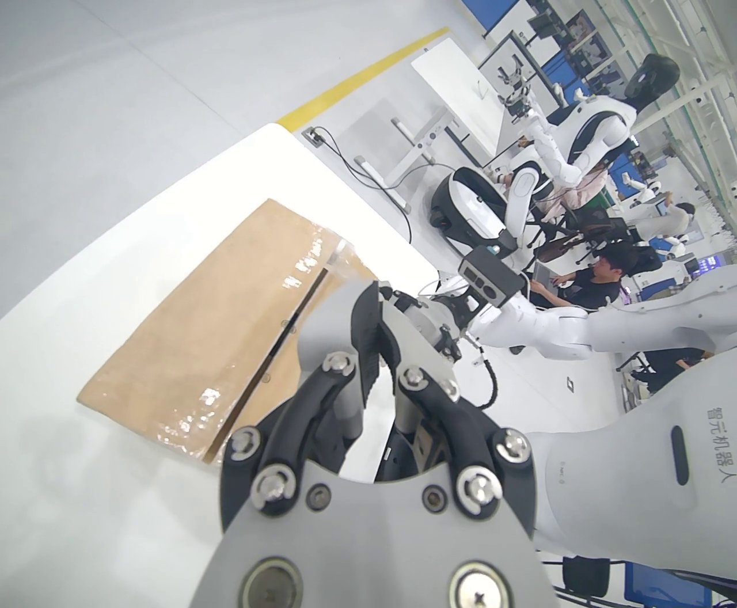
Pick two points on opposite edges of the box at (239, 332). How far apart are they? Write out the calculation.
Real size ≈ 31.0 cm
Endpoints: (145, 436), (331, 232)
Size in pixels = √((331 - 145)² + (436 - 232)²) = 276 px
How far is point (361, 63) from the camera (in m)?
2.24
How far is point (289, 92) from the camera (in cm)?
163.7
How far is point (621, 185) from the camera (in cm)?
467.5
